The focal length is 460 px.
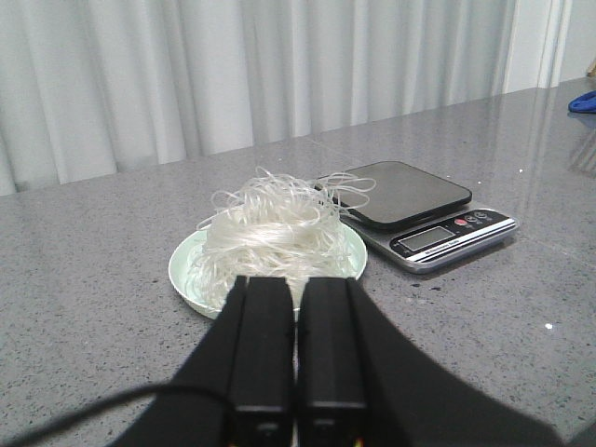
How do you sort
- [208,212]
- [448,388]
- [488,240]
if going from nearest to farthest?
[448,388], [488,240], [208,212]

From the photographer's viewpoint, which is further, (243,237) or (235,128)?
(235,128)

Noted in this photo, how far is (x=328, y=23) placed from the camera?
0.84 meters

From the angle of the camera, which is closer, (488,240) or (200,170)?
(488,240)

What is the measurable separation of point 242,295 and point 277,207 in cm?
28.3

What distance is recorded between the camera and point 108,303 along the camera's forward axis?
1.320 ft

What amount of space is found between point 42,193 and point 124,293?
332 mm

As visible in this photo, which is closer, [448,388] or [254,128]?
[448,388]

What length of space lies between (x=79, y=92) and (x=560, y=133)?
77.7 cm

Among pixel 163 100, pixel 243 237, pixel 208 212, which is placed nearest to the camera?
pixel 243 237

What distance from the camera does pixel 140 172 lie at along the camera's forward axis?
717mm

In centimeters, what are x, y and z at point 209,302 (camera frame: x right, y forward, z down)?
(-7.1, 36.4, 7.9)

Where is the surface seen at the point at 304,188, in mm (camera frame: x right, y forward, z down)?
(5, 402, -13)

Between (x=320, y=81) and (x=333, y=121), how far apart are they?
3.37 inches

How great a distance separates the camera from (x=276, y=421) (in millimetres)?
73

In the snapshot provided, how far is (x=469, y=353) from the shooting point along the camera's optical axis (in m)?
0.33

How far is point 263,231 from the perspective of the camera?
0.37 metres

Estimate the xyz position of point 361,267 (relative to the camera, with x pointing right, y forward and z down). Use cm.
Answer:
(5.5, 39.8, 5.6)

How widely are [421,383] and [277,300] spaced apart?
0.04 meters

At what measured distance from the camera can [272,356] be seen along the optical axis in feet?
0.28

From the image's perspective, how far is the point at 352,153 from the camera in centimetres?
76.2

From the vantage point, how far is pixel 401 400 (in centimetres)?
6.7

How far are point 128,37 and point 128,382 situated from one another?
1.741 ft
